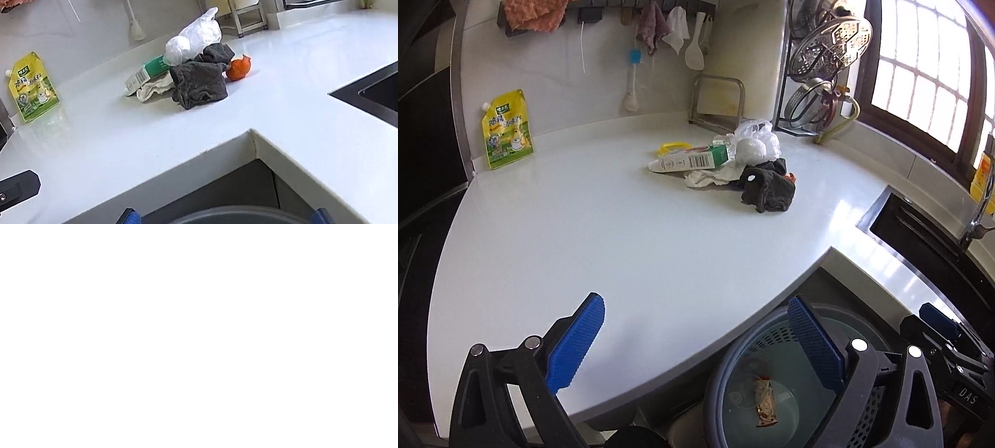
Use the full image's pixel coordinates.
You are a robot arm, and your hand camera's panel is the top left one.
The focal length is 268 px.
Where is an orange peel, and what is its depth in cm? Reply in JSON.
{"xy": [237, 68], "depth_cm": 35.4}
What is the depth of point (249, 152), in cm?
27.0
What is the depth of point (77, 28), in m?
0.61
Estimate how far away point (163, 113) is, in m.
0.35
